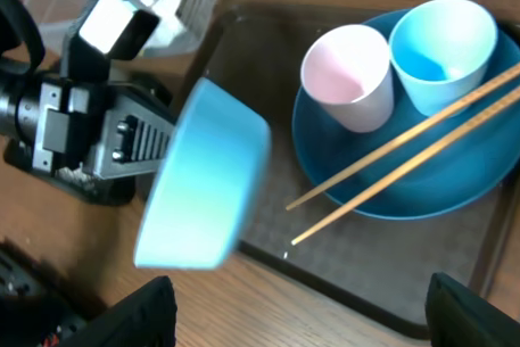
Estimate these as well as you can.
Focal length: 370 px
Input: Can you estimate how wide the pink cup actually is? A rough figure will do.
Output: Around 0.07 meters.
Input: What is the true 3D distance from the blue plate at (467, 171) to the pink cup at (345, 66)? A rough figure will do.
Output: Around 0.14 meters.
